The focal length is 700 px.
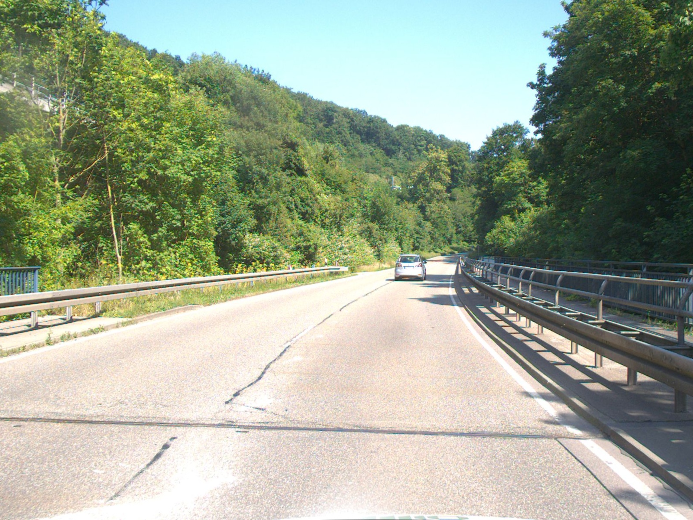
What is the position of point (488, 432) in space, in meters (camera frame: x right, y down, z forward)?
(1.27, 1.47, 6.23)

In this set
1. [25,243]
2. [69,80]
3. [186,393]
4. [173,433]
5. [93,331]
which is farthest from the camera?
[69,80]

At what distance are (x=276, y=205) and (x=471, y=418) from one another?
169 ft

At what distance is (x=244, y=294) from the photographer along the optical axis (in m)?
24.7

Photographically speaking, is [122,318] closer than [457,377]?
No

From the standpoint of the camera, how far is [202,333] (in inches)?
525

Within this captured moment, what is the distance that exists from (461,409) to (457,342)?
17.5 feet

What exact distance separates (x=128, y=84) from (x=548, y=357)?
56.1 feet

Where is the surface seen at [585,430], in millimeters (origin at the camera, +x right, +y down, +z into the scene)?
(2163, 1472, 6258)

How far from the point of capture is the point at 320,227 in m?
66.1

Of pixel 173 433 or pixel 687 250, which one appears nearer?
pixel 173 433

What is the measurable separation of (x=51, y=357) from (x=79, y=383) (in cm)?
225

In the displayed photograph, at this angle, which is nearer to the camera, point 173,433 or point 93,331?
point 173,433

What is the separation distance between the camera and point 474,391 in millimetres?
8020

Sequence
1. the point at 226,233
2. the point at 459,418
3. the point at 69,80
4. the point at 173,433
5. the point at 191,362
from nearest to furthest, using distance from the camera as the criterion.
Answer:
the point at 173,433 → the point at 459,418 → the point at 191,362 → the point at 69,80 → the point at 226,233

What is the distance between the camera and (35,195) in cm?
1765

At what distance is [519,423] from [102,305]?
1123cm

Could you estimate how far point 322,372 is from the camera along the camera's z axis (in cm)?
923

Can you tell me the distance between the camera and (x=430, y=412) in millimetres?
6998

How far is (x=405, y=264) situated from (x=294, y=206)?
2280 cm

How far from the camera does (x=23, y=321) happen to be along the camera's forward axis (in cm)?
1367

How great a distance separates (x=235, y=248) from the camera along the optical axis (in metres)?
45.1

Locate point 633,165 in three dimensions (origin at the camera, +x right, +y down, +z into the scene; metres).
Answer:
(11.58, -3.65, 27.82)
